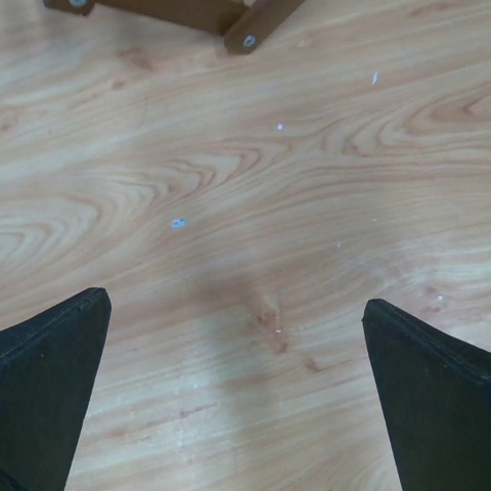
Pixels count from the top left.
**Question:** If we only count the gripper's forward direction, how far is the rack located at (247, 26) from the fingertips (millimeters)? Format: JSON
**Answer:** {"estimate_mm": 173}

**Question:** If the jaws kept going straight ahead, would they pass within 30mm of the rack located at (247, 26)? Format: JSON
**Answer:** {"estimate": true}

